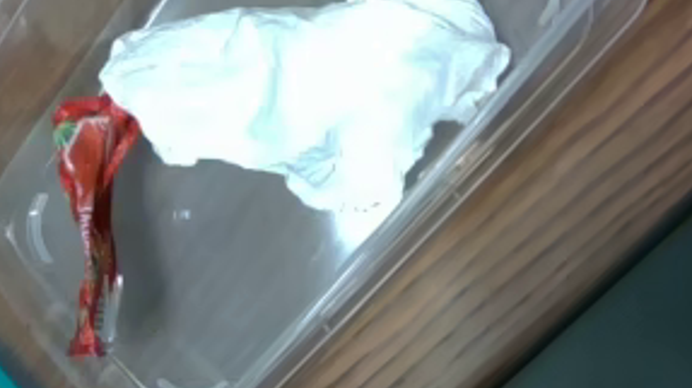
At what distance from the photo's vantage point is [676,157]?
0.347m

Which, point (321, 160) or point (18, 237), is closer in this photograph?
point (321, 160)

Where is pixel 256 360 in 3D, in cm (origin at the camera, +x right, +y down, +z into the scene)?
(-4.5, 8.3, 38.6)

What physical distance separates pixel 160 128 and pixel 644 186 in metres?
0.210

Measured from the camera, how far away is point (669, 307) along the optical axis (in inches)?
13.54

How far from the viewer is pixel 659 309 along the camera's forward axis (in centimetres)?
34.5

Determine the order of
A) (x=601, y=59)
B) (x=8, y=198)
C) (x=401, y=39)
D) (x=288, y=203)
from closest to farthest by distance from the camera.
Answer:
(x=401, y=39)
(x=601, y=59)
(x=288, y=203)
(x=8, y=198)

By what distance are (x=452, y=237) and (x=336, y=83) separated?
0.290 feet

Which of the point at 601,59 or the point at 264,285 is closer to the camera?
the point at 601,59

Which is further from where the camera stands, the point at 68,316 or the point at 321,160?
the point at 68,316

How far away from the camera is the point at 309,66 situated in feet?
1.108

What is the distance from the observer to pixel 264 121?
0.354 m

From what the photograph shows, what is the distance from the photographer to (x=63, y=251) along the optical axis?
1.349 feet

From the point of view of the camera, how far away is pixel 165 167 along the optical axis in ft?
1.309

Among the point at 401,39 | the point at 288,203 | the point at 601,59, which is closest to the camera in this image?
the point at 401,39

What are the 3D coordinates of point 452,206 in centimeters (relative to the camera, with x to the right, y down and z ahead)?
(4.5, 0.6, 36.7)

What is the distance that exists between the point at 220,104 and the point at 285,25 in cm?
4.9

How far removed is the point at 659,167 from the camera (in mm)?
348

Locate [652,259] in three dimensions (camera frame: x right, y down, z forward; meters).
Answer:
(0.119, 0.027, 0.345)

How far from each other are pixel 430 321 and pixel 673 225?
10.4 centimetres

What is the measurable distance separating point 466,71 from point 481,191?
2.56 inches

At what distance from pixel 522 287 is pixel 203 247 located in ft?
0.493

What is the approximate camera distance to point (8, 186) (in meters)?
0.417
